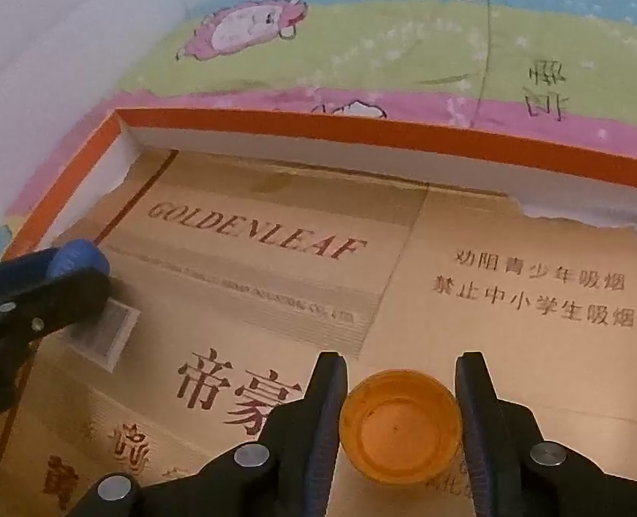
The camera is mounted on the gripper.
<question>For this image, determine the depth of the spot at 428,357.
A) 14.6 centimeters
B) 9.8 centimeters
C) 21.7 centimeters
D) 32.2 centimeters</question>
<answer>A</answer>
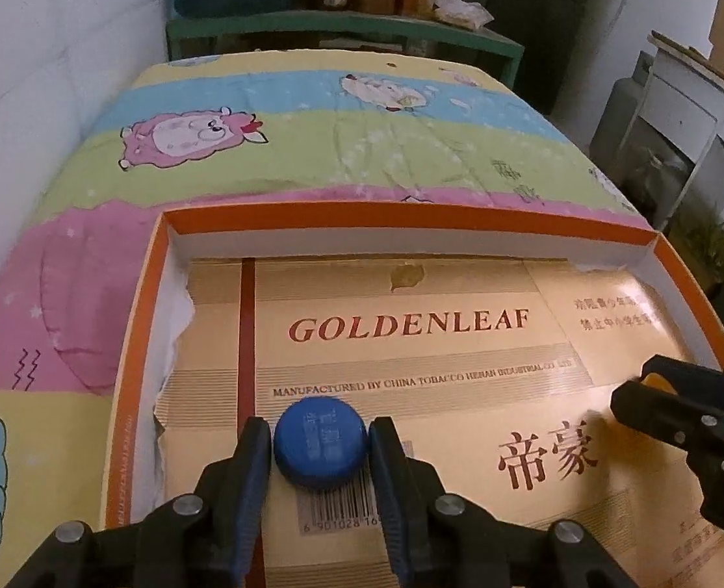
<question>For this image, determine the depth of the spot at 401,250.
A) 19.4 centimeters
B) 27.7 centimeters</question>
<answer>A</answer>
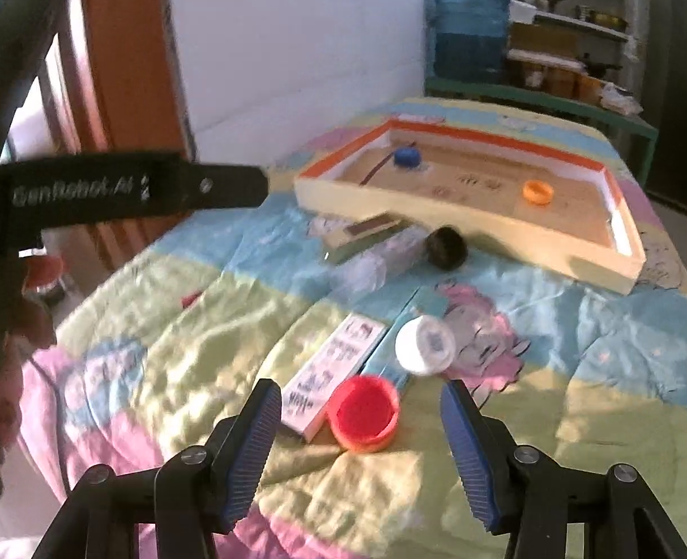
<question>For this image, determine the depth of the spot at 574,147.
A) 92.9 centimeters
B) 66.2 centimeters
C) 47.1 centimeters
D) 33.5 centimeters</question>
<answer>C</answer>
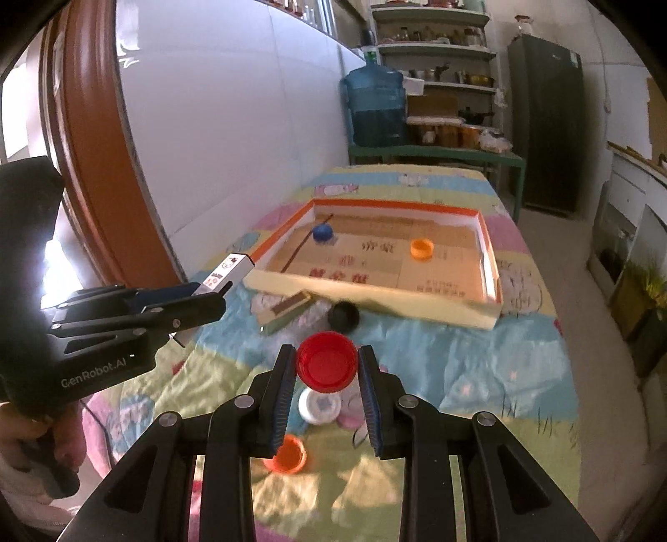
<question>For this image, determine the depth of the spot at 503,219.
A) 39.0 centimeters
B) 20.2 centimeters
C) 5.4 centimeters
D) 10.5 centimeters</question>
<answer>A</answer>
